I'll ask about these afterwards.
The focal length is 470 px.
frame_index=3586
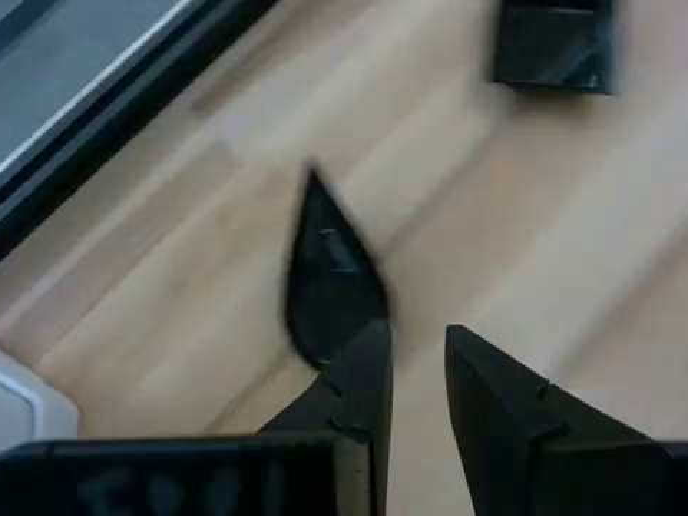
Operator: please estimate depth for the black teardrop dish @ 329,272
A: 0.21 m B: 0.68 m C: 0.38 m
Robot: A: 0.21 m
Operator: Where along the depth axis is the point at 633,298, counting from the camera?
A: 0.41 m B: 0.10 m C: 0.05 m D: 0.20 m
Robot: D: 0.20 m
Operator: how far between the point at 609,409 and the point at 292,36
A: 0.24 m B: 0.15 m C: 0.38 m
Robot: A: 0.24 m
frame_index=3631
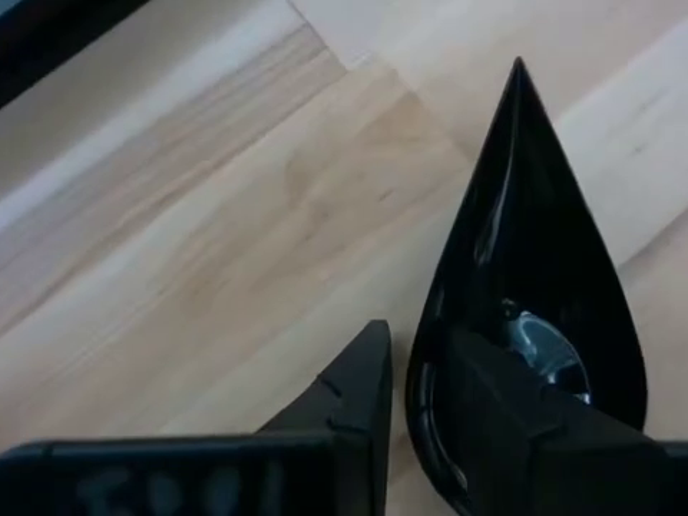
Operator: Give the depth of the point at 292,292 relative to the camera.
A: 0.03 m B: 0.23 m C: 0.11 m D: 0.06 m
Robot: C: 0.11 m
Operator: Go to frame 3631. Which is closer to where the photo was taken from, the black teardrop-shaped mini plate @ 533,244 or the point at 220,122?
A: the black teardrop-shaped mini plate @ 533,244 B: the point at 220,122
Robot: A: the black teardrop-shaped mini plate @ 533,244
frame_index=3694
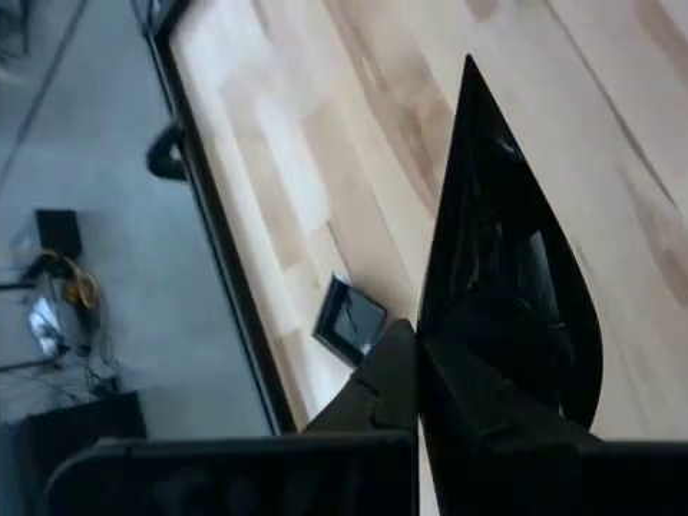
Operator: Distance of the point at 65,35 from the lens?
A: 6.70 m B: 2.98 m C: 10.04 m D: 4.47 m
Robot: B: 2.98 m
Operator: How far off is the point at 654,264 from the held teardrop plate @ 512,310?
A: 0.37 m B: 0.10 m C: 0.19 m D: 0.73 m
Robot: C: 0.19 m
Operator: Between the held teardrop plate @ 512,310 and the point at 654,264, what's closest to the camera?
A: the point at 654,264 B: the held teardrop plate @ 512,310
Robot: B: the held teardrop plate @ 512,310
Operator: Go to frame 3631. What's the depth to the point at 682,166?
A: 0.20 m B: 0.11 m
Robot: B: 0.11 m
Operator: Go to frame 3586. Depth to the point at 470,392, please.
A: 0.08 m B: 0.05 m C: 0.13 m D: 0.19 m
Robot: A: 0.08 m
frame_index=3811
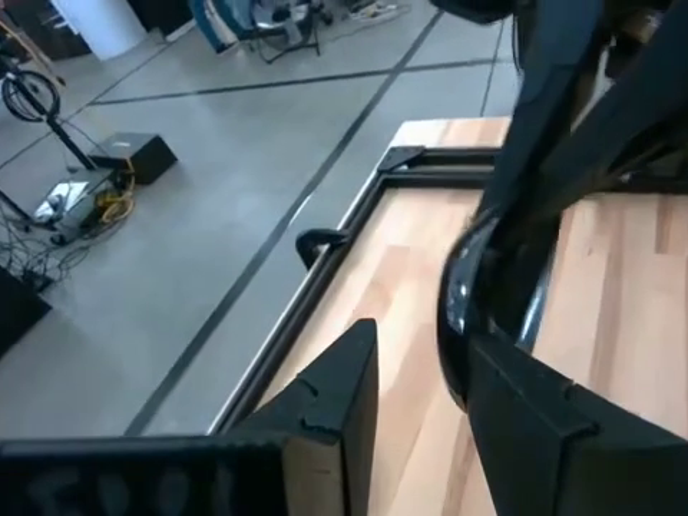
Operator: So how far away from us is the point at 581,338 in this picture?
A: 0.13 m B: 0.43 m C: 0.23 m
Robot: B: 0.43 m
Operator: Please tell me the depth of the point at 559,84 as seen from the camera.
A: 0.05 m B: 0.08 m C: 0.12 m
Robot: C: 0.12 m
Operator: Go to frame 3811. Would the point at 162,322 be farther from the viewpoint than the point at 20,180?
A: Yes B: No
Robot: B: No
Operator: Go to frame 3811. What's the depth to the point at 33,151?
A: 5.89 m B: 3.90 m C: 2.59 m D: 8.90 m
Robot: B: 3.90 m
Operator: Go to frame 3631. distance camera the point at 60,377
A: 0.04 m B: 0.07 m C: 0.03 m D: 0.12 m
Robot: D: 0.12 m
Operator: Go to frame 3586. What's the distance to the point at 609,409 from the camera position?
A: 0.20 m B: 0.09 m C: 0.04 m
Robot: A: 0.20 m
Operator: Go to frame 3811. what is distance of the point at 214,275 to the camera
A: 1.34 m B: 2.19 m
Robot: B: 2.19 m
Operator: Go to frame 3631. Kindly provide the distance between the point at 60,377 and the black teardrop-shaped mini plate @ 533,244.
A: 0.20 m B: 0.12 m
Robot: B: 0.12 m
